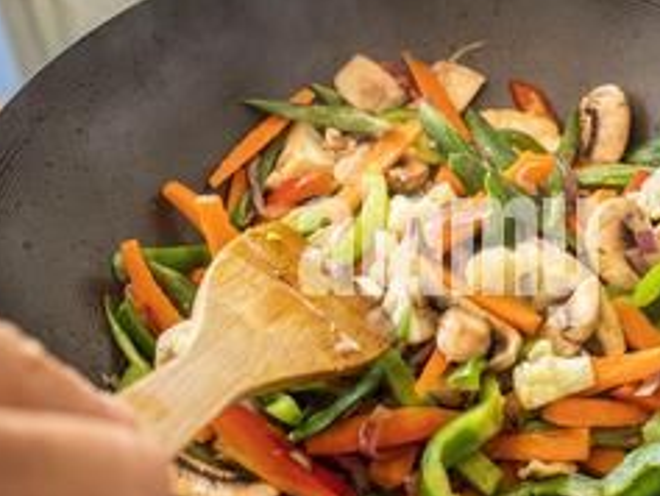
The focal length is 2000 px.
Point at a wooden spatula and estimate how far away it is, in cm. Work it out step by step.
Position in the image: (254, 338)
Edge pixels: (135, 411), (360, 296)
Apparent size = √((360 - 135)² + (411 - 296)²) = 253 px
Real size ≈ 8.2 cm
Distance from the camera = focal length · real size / apparent size = 2000 · 8.2 / 253 = 64.8 cm
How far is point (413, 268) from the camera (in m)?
0.694
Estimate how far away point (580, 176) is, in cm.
74.6
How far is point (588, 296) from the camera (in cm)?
68.4
